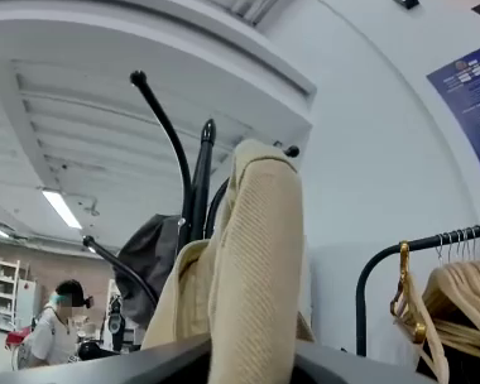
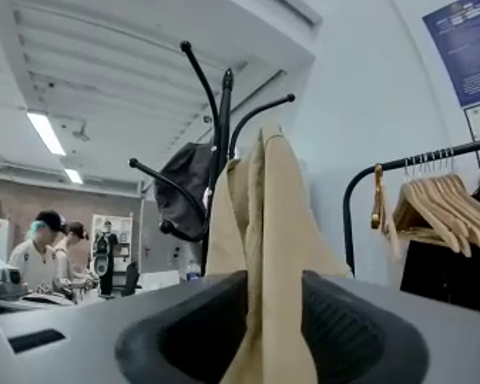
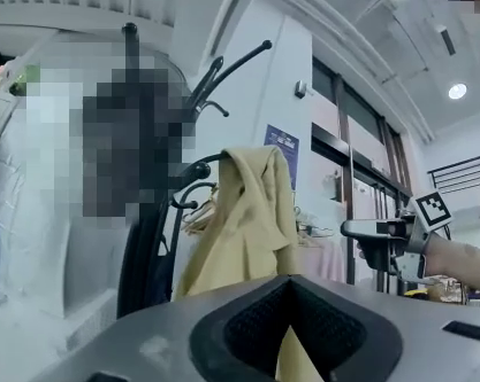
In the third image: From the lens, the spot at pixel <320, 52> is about 2342 millimeters away.
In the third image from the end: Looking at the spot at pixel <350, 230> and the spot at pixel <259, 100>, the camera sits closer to the spot at pixel <350, 230>.
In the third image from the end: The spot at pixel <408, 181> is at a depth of 558 millimeters.
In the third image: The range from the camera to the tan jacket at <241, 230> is 299 millimeters.
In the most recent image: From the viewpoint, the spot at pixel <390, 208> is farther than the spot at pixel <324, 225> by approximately 1248 millimeters.
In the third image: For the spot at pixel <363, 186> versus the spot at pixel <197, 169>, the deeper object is the spot at pixel <363, 186>.
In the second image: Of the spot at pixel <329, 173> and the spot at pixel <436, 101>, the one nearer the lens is the spot at pixel <436, 101>.
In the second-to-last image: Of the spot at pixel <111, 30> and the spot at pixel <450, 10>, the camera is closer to the spot at pixel <450, 10>.
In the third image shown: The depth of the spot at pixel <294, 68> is 1575 millimeters.
